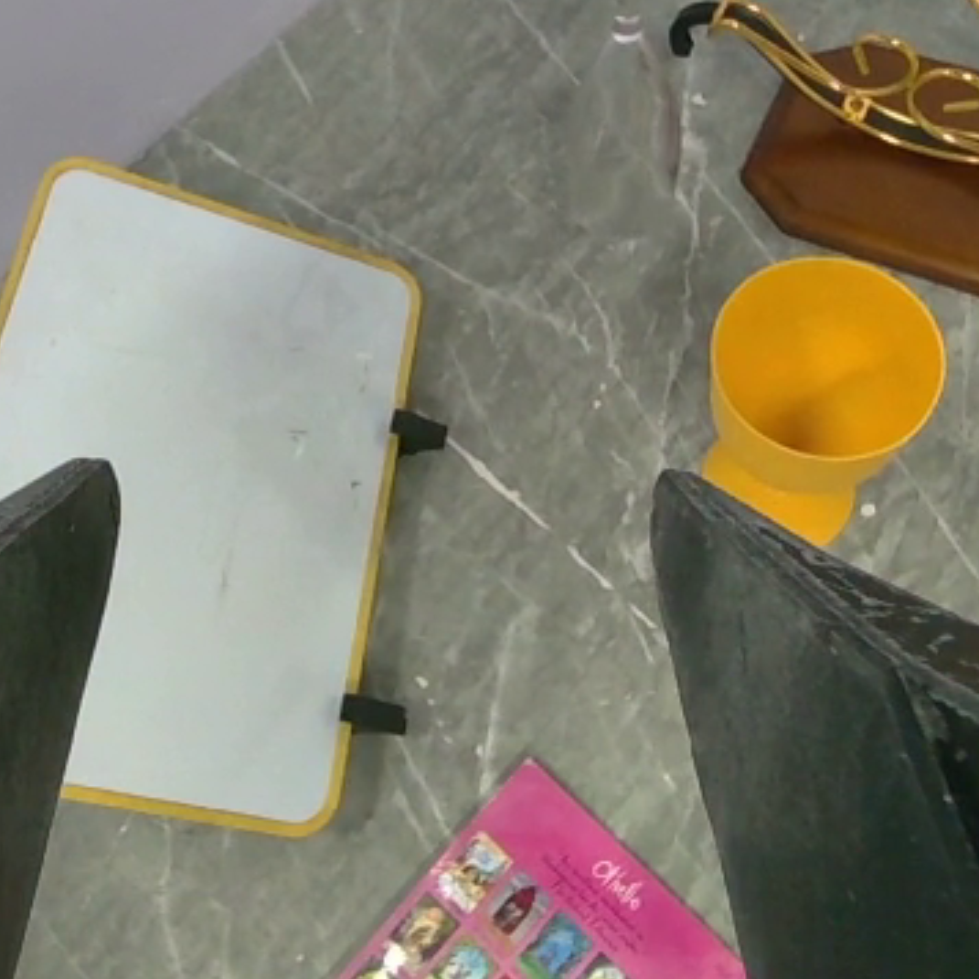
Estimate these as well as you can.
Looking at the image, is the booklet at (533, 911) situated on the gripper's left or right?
right
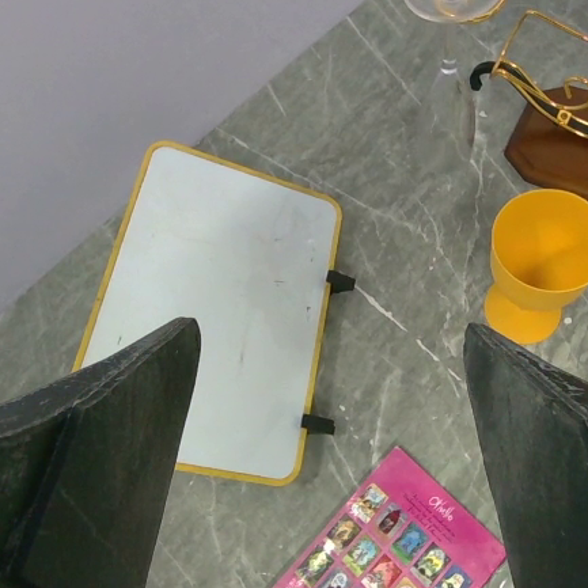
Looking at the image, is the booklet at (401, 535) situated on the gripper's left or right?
right
